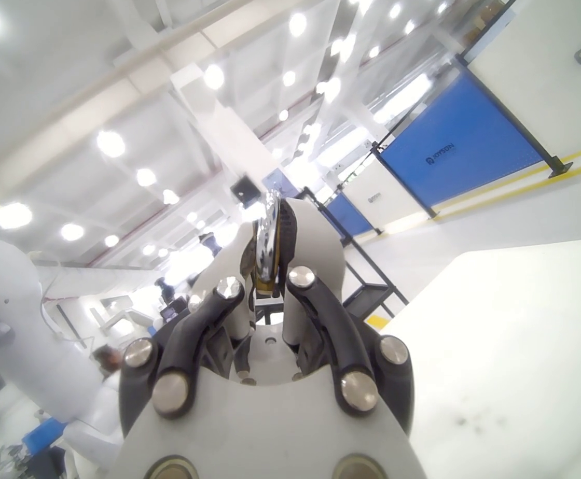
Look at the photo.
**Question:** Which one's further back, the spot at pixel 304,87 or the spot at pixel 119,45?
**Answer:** The spot at pixel 304,87.

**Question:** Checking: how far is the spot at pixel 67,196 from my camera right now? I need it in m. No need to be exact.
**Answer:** About 2.8 meters.

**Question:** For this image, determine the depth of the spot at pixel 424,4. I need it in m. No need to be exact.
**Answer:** About 3.7 meters.

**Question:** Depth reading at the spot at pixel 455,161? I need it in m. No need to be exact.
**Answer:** About 2.5 meters.

